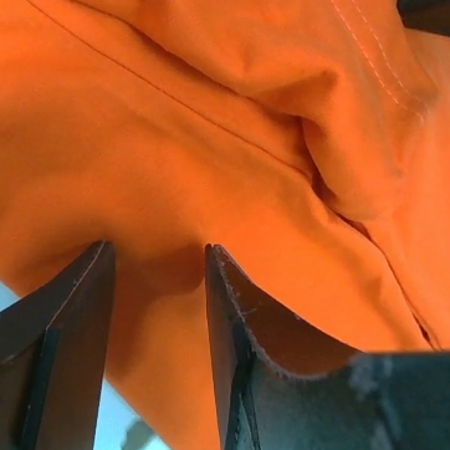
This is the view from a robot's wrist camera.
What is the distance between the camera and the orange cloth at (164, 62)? The estimated depth of the orange cloth from the camera is 14.4 centimetres.
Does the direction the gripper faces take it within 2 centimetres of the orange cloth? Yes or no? no
